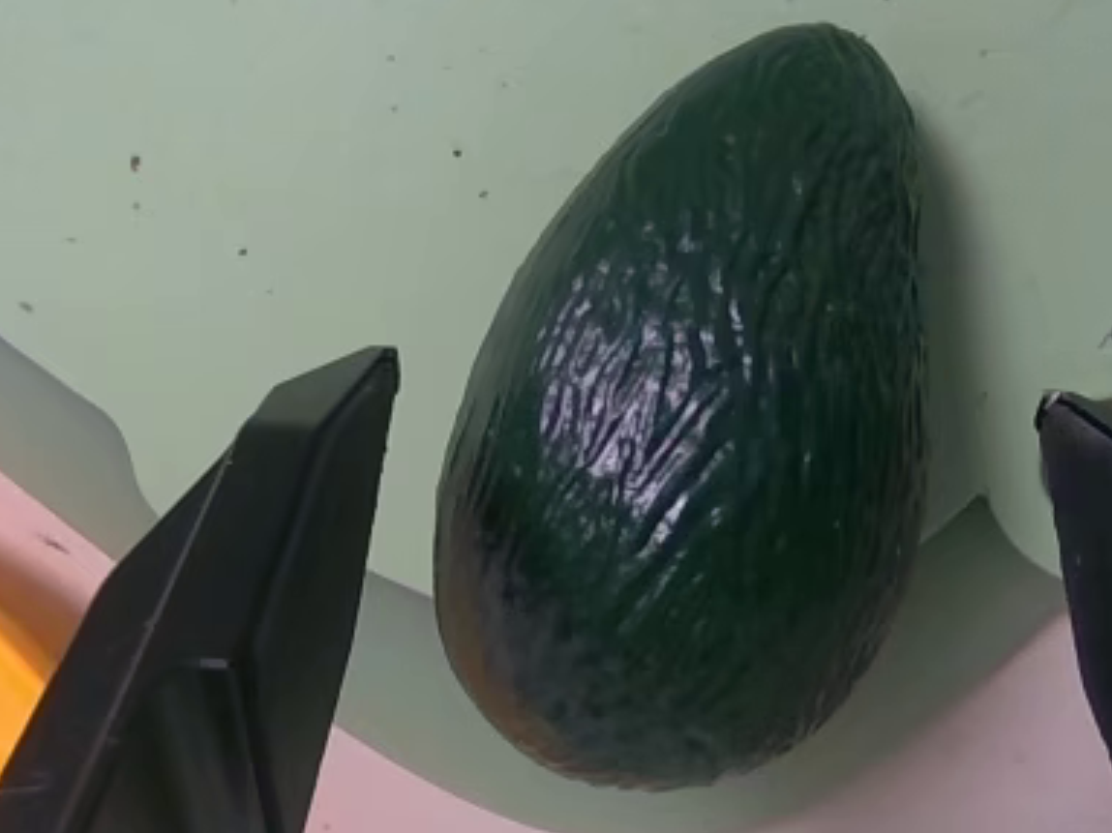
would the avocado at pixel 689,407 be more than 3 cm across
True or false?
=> True.
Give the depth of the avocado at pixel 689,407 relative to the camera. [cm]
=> 12 cm.
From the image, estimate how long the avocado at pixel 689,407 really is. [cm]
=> 9 cm.
